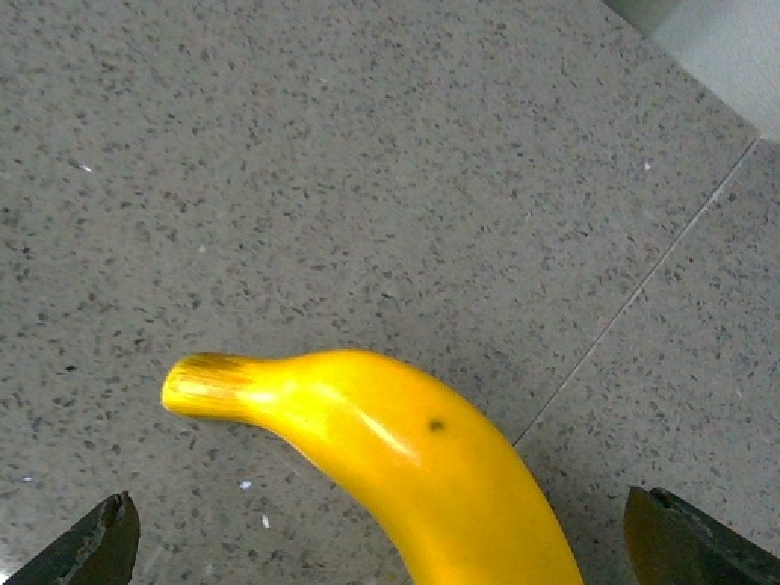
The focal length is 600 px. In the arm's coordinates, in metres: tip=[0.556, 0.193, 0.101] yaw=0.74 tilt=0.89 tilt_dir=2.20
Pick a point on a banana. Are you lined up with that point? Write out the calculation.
Banana: pixel (464, 516)
Where the gripper would land if it went straight down: (306, 538)
Offset right in the image: about 0.031 m
Offset up in the image: about 0.003 m
Image right, in the arm's axes = (cos(yaw), sin(yaw)) = (cos(0.74), sin(0.74)) = (0.738, 0.674)
Image up, in the arm's axes = (-sin(yaw), cos(yaw)) = (-0.674, 0.738)
Move = offset right * image right + offset up * image up = 0.031 * (0.738, 0.674) + 0.003 * (-0.674, 0.738) = (0.021, 0.023) m
Target = tip + move = (0.556, 0.193) + (0.021, 0.023) = (0.577, 0.216) m
Distance to move = sqrt(0.021^2 + 0.023^2) = 0.031 m
Lined up (within 0.02 m)? 0.031 >= 0.02, so no
